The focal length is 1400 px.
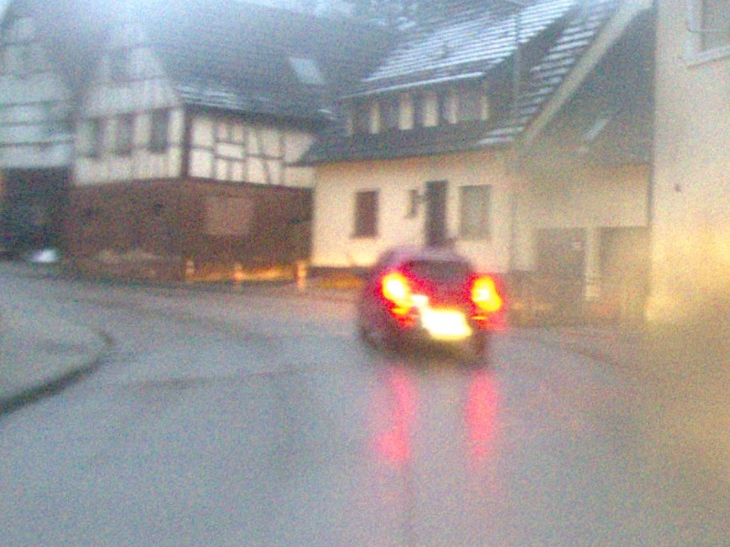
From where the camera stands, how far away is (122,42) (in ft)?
153

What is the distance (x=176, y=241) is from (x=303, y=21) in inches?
410

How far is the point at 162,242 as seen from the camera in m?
44.3

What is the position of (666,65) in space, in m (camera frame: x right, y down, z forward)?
(4.89, -3.23, 22.40)

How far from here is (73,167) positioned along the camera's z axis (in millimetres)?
48777

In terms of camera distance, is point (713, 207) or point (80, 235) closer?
point (713, 207)

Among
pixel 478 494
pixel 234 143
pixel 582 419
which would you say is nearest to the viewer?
pixel 478 494

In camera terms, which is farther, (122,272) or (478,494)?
(122,272)

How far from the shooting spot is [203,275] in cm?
4398

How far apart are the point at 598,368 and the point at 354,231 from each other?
75.3 ft

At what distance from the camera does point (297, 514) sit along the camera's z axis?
26.4ft

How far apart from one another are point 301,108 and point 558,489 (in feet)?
125

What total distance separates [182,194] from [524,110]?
42.1 feet

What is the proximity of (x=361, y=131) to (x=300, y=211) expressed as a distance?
427 cm

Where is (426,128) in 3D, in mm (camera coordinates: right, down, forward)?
(1704, -3850, 39404)

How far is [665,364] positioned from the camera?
18.3 meters

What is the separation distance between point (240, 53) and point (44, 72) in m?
13.5

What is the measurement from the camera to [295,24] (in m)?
49.3

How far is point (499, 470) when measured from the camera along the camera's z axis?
9917 mm

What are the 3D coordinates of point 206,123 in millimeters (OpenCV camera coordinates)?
(-4806, -4393, 44107)

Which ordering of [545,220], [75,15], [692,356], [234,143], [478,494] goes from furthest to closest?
[75,15], [234,143], [545,220], [692,356], [478,494]

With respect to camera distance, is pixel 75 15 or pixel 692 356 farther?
pixel 75 15

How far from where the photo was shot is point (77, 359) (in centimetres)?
1928
